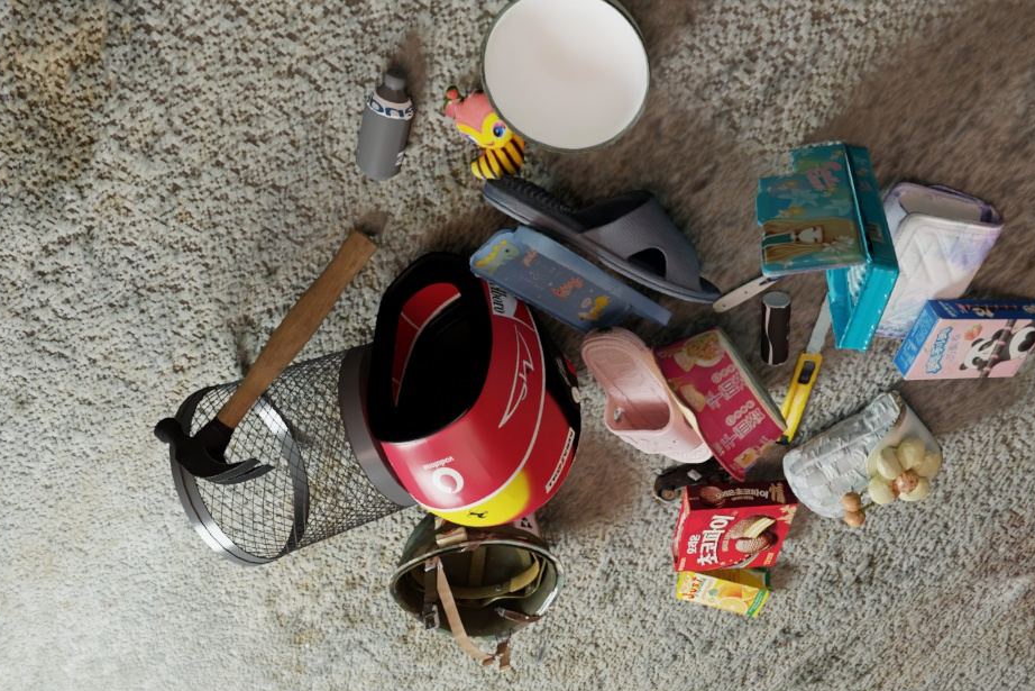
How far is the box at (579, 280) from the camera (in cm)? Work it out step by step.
Opposite edges: (496, 232), (667, 324)
True span ≈ 20.1 cm
Span in pixels = √((667 − 496)² + (324 − 232)²) = 194 px
Focal length ≈ 1030 px
Distance from the camera = focal length × true span / span in pixels = 1030 × 20.1 / 194 = 106.7 cm
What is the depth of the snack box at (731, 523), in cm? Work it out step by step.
Opposite edges: (675, 528), (792, 520)
True span ≈ 14.9 cm
Span in pixels = √((792 − 675)² + (528 − 520)²) = 117 px
Distance from the camera = focal length × true span / span in pixels = 1030 × 14.9 / 117 = 131.2 cm
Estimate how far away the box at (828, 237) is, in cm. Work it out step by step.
Opposite edges: (815, 145), (840, 348)
True span ≈ 18.9 cm
Span in pixels = √((840 − 815)² + (348 − 145)²) = 205 px
Distance from the camera = focal length × true span / span in pixels = 1030 × 18.9 / 205 = 95.0 cm
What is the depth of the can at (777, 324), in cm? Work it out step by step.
Opposite edges: (777, 290), (773, 365)
True span ≈ 8.3 cm
Span in pixels = √((777 − 773)² + (365 − 290)²) = 75 px
Distance from the camera = focal length × true span / span in pixels = 1030 × 8.3 / 75 = 114.0 cm
